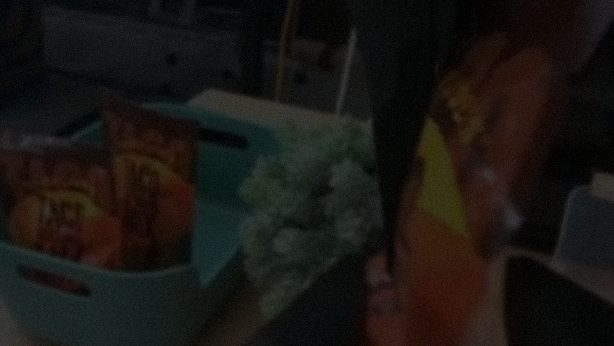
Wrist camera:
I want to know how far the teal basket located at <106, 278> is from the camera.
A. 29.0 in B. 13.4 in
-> B
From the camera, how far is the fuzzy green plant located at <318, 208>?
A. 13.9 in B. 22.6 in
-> A
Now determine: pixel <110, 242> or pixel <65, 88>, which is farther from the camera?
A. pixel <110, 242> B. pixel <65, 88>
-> B
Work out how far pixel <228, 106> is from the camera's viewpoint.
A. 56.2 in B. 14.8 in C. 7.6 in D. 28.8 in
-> D
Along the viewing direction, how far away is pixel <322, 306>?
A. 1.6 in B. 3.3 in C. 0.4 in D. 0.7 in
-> B
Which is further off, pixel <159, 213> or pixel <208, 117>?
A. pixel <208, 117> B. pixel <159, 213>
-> A
